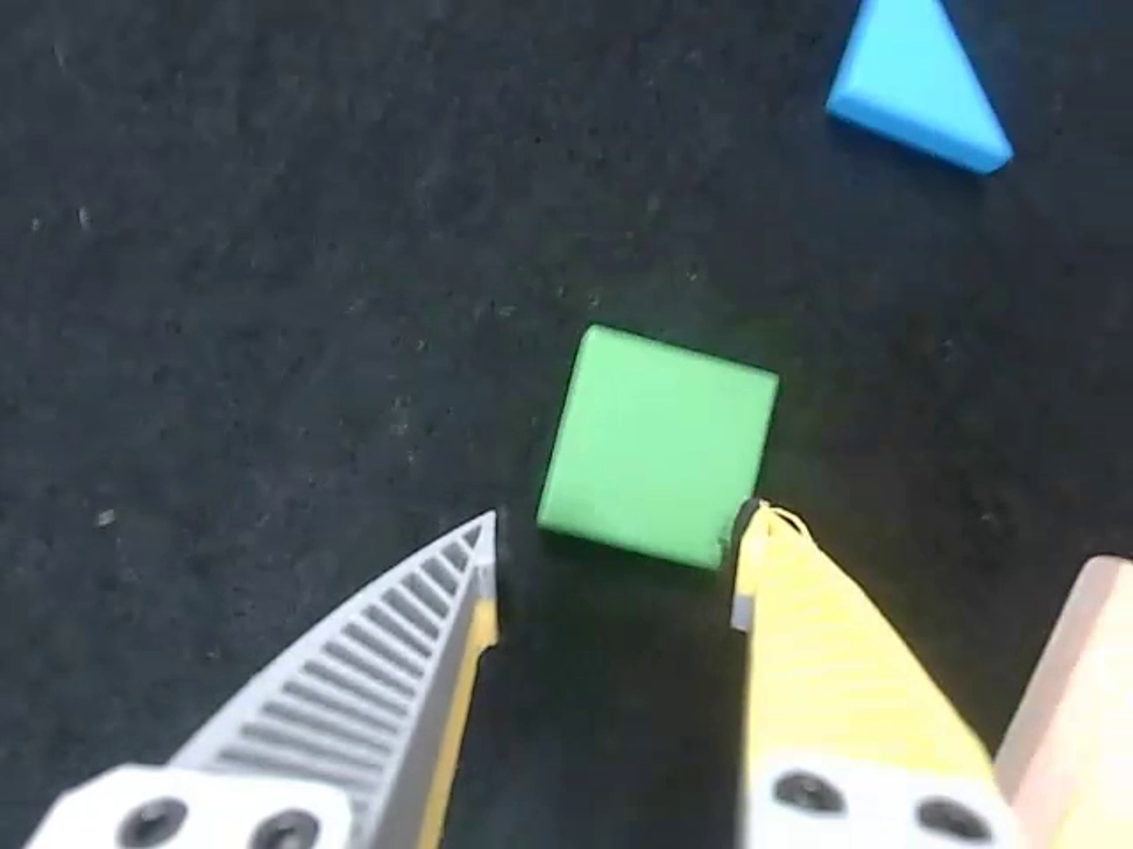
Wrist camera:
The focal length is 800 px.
Suppose the blue triangle at 907,84 is dragged straight away from the green square at 662,428. Which way does it move in the camera's view, left or right?
=> right
If the blue triangle at 907,84 had been mistakenly moved to exactly where the green square at 662,428 is, which way would it need to go back in the image, right or left?
=> right
